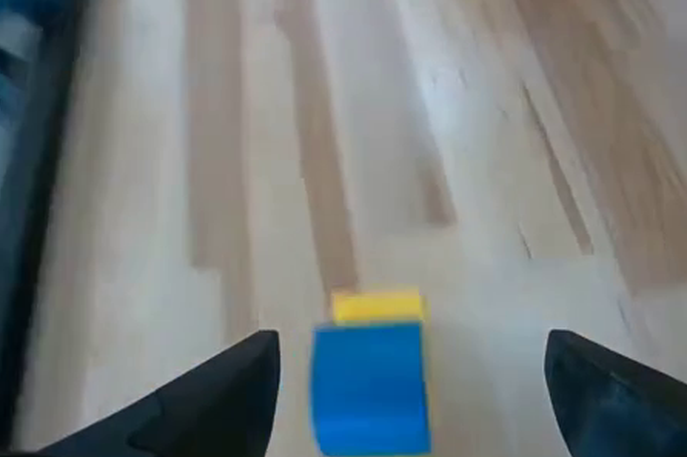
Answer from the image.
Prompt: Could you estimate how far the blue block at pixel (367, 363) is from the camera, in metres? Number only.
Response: 0.129

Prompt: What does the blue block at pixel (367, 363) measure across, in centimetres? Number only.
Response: 2.9

